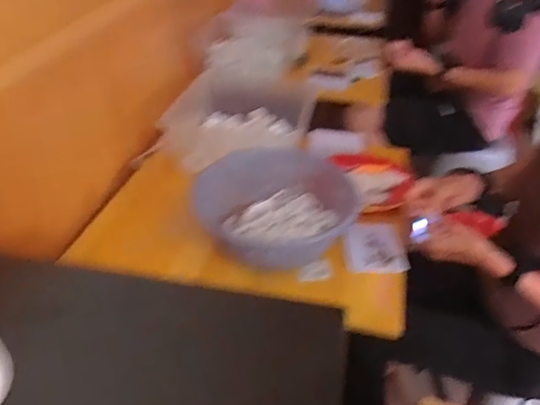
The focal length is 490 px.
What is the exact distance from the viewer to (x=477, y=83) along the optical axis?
1.454 meters

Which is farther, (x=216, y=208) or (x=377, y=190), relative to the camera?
(x=377, y=190)

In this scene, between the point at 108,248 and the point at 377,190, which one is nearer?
the point at 108,248

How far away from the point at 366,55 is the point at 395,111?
255 mm

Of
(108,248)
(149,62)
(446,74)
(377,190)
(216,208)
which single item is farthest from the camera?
(446,74)

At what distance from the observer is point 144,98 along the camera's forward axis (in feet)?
4.295

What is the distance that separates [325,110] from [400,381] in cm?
87.2

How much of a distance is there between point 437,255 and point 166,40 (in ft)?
3.298

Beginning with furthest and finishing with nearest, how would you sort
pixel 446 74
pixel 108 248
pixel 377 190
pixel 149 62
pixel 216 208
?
pixel 446 74
pixel 149 62
pixel 377 190
pixel 216 208
pixel 108 248

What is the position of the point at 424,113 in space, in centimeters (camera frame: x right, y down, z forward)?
(51.6, -29.7, 164.0)

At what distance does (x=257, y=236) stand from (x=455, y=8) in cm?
112.8

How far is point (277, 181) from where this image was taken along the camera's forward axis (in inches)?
38.28

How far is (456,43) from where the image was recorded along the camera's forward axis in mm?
1595

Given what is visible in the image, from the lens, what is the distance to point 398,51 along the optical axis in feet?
5.263

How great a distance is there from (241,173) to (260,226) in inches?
4.31

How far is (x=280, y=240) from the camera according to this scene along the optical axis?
0.867 meters

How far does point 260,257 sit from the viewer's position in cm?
85.6

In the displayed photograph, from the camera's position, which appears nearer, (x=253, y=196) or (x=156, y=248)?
(x=156, y=248)

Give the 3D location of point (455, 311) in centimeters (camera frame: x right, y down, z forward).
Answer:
(39.6, 23.3, 104.9)

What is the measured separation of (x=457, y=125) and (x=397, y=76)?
27.0cm

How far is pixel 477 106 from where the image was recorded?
4.997ft

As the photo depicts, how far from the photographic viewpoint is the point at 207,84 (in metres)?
1.194

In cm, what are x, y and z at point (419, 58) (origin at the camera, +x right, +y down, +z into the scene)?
(46.9, -45.1, 154.1)
